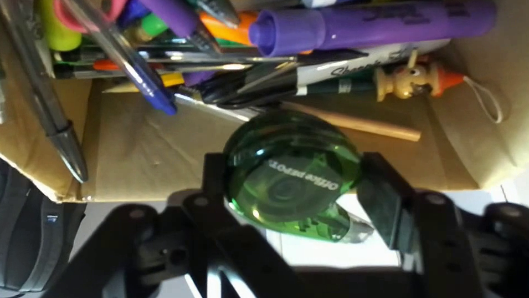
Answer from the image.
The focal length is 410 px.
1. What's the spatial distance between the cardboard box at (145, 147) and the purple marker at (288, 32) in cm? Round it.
11 cm
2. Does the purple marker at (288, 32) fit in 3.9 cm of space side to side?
yep
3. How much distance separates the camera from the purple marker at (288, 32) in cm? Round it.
15 cm
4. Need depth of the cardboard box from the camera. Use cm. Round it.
22 cm
